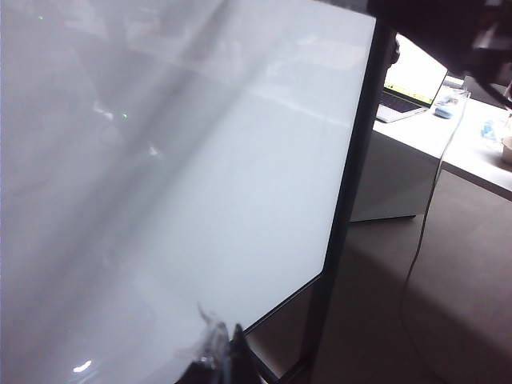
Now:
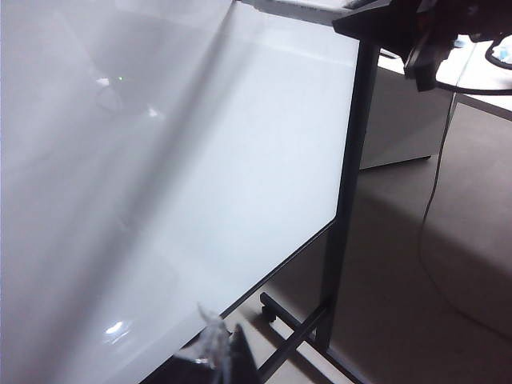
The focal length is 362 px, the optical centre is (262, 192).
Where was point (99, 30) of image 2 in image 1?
[112, 69]
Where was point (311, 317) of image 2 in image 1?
[289, 373]
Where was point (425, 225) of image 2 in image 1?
[408, 284]
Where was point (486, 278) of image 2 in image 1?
[466, 345]
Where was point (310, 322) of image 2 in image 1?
[287, 379]
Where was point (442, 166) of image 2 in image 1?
[426, 226]
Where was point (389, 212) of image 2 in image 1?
[373, 267]
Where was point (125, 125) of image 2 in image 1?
[123, 160]
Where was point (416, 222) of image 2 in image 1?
[399, 280]
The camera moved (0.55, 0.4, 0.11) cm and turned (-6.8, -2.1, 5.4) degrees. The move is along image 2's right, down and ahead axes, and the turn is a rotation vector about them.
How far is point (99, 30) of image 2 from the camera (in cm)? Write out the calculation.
In image 1: (112, 69)
Lens distortion: small
With the camera's turn undone = (112, 69) rotated by (6.8, 2.1, -5.4) degrees = (108, 36)
Parallax in x = 108 - 99 = 9 px, too small to triangulate
Depth ≈ 25.9 cm
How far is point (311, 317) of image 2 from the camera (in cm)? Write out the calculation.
In image 1: (289, 373)
Lens distortion: small
With the camera's turn undone = (289, 373) rotated by (6.8, 2.1, -5.4) degrees = (315, 319)
Parallax in x = 315 - 311 = 4 px, too small to triangulate
Depth ≈ 93.7 cm
